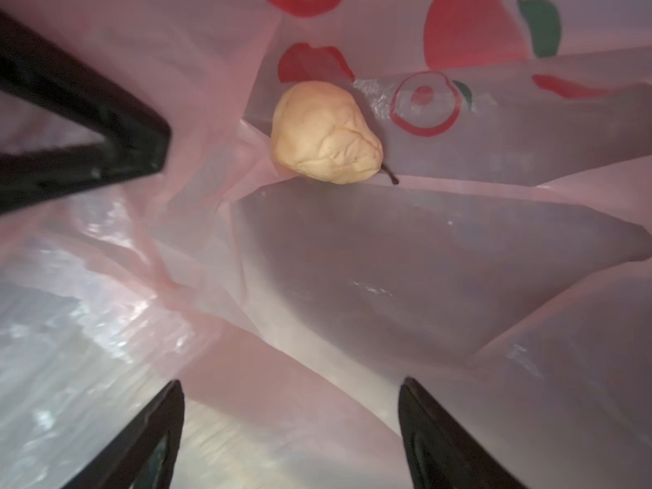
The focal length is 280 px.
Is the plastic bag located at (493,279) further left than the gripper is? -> No
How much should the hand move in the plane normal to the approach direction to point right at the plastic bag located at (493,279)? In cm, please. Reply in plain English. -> In gripper coordinates, pointing the fingers straight at the plastic bag located at (493,279) calls for a shift of 15.3 cm right and 2.8 cm down.
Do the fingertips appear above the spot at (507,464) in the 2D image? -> Yes.
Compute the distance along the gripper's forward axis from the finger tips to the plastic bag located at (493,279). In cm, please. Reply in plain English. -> In the pointing direction, the distance still to close between the jaws and the plastic bag located at (493,279) is 10.5 cm.
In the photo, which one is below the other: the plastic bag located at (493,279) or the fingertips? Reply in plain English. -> The fingertips appear below the plastic bag located at (493,279) in the photo.
